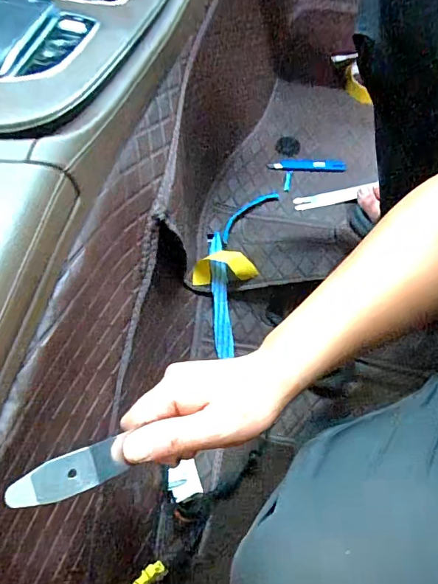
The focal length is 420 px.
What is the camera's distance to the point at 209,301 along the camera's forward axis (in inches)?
25.81

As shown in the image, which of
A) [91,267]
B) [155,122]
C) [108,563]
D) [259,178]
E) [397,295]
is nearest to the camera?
[397,295]

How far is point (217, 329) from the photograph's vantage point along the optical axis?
0.652 metres

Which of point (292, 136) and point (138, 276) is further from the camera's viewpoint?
point (292, 136)

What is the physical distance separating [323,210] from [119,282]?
0.424 metres

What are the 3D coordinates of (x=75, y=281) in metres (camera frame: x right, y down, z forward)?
(-0.114, -0.009, 0.344)

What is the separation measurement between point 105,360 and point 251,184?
1.398 ft

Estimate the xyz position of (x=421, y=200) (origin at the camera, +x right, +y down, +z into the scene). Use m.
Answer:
(0.172, -0.077, 0.350)

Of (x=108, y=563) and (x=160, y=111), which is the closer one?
(x=160, y=111)

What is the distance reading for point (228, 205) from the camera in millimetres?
698

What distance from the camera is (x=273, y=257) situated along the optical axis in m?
0.637

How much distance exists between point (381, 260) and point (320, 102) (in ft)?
1.858

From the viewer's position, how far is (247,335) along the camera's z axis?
651 mm

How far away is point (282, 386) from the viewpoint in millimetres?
318

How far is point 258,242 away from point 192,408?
1.324ft

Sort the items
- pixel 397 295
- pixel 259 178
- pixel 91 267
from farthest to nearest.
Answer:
1. pixel 259 178
2. pixel 91 267
3. pixel 397 295

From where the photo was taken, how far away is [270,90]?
78.7 centimetres

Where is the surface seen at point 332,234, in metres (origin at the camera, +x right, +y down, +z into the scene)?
(0.193, -0.098, 0.700)

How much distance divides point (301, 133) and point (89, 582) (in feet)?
2.514

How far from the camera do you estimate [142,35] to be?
38.5 cm

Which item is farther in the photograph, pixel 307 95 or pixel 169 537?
pixel 307 95

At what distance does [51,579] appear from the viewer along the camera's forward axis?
0.490 m

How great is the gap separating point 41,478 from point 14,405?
6.2 centimetres
